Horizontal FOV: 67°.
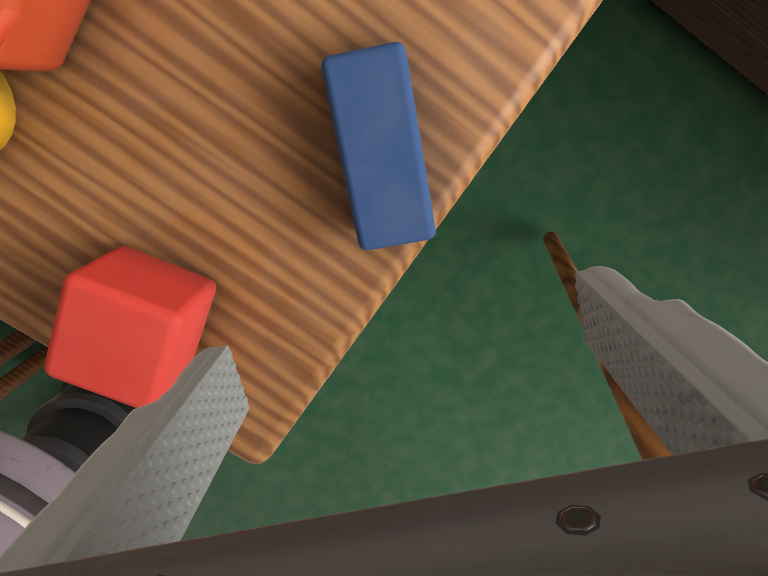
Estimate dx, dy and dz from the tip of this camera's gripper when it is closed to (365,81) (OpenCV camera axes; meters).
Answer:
(-0.018, -0.148, 0.181)

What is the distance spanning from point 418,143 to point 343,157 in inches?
1.98

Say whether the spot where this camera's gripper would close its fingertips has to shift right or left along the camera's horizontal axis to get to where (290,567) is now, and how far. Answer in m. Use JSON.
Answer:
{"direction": "left", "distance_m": 0.017}

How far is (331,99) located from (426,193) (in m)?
0.087

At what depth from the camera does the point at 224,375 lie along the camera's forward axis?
17.8 centimetres

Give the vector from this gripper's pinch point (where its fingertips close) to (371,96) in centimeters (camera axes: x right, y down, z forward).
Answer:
(-1.4, -14.0, 18.3)

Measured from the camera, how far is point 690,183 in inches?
46.82

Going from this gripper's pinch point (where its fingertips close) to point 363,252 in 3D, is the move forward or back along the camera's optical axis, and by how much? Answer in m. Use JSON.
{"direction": "forward", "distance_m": 0.274}

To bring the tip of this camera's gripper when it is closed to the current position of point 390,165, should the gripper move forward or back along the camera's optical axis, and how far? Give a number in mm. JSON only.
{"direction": "forward", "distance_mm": 197}

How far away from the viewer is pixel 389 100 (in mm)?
369

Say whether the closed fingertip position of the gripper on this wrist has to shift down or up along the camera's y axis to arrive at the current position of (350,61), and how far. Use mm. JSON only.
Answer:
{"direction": "up", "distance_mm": 160}

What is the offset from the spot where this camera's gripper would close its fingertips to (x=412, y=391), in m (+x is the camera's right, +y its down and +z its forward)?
(0.061, 0.229, 1.191)

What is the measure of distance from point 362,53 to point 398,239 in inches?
4.78

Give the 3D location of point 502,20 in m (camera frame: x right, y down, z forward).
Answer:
(0.082, -0.185, 0.400)

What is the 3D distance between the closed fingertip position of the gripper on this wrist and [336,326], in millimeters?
300

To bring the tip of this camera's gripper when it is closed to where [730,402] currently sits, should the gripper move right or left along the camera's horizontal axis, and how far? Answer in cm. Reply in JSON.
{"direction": "right", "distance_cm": 5.1}

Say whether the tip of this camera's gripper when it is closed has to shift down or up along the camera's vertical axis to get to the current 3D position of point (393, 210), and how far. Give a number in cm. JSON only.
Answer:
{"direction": "up", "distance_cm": 7.0}

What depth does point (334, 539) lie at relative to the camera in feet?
0.229

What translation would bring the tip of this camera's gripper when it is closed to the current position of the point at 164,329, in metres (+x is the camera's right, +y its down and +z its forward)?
(-0.157, 0.011, 0.210)

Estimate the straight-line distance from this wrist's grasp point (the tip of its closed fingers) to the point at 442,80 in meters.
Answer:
0.286
